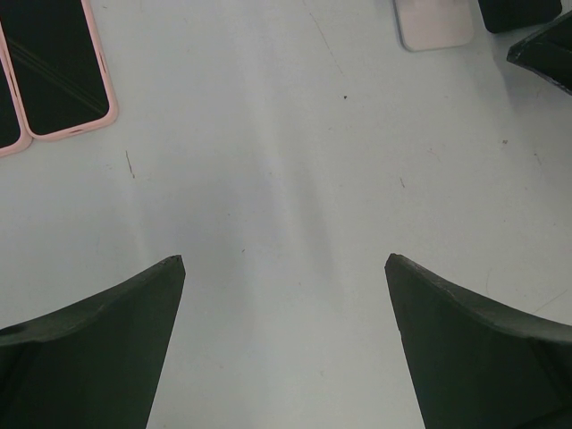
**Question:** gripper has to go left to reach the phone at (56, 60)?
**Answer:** Yes

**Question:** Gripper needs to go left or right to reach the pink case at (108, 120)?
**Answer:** Relative to my fingers, the pink case at (108, 120) is on my left.

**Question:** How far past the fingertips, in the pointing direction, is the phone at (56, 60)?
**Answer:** The fingertips would draw level with the phone at (56, 60) after a forward move of 0.208 m.

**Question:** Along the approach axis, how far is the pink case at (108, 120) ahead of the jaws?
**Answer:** The gripper's remaining advance to be level with the pink case at (108, 120) is 0.169 m.

